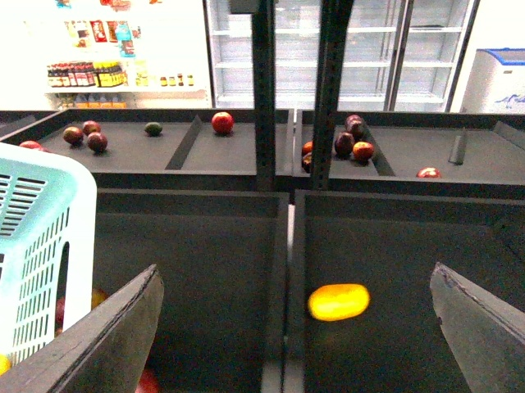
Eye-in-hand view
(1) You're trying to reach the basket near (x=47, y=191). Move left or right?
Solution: Left
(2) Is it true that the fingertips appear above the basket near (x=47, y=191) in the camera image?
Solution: No
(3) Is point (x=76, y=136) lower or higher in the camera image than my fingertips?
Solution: Higher
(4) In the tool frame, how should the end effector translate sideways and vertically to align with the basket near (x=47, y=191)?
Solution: Left 0.239 m, down 0.096 m
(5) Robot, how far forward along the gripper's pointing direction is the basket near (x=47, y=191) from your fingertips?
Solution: 0.228 m
